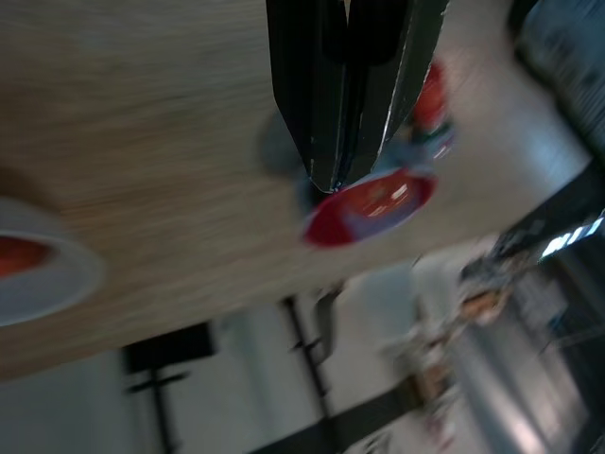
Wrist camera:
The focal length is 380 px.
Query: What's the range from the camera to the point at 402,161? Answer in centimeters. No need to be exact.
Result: About 27 cm.
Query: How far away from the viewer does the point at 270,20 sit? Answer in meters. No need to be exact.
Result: Depth: 0.06 m.
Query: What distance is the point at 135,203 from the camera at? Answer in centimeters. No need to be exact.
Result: The depth is 31 cm.
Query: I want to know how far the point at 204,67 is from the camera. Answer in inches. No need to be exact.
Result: Depth: 9 in.
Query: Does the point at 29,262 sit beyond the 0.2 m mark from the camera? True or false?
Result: True
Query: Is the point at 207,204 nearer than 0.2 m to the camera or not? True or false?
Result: False
